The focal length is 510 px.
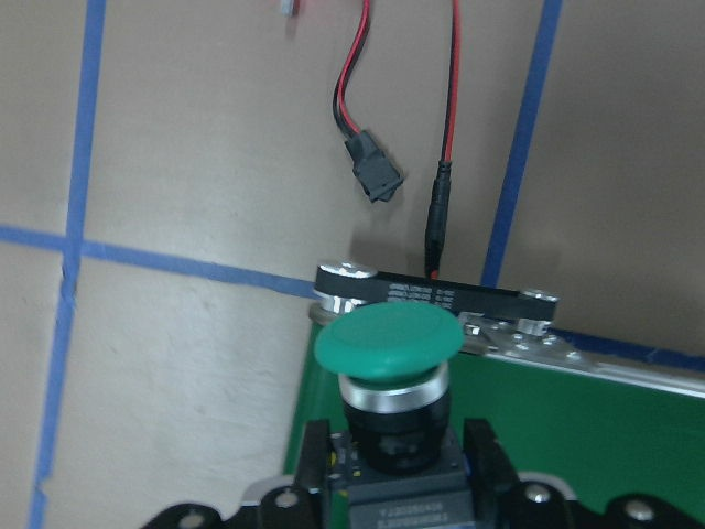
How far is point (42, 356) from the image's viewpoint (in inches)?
11.82

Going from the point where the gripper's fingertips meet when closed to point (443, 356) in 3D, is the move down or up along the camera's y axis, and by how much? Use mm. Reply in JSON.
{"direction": "up", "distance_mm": 34}

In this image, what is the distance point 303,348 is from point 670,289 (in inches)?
8.52

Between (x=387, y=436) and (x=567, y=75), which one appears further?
(x=567, y=75)

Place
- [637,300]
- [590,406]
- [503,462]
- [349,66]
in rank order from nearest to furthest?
1. [503,462]
2. [590,406]
3. [349,66]
4. [637,300]

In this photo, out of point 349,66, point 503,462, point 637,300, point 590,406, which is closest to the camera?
point 503,462

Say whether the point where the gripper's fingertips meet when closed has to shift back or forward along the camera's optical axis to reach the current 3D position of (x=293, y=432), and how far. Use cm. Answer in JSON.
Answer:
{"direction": "forward", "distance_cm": 7.6}

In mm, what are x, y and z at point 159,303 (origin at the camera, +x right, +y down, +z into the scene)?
(-114, 21, 296)

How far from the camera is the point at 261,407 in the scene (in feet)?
1.00

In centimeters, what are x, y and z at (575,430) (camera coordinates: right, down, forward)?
(10.1, 7.5, 23.4)

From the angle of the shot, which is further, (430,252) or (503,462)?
(430,252)

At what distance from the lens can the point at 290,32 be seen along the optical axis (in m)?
0.27

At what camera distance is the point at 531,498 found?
0.11m

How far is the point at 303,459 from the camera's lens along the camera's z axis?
0.13 m

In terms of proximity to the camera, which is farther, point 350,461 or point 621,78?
point 621,78

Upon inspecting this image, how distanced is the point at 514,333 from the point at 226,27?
0.22 metres

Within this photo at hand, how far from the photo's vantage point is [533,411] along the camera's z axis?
232mm

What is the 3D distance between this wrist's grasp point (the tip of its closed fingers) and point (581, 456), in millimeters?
123

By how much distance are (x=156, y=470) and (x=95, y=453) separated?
38 mm

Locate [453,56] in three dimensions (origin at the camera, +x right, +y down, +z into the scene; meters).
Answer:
(0.052, -0.113, 0.274)

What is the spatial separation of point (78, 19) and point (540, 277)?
11.45 inches

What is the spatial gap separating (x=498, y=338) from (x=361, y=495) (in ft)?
0.44

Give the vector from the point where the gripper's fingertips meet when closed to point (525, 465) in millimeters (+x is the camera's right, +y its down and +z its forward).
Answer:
(66, 35, 76)

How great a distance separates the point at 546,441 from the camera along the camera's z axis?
0.23 meters

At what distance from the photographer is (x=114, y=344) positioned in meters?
0.30

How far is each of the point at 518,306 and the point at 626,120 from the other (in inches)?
4.99

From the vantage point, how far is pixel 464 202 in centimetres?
28.8
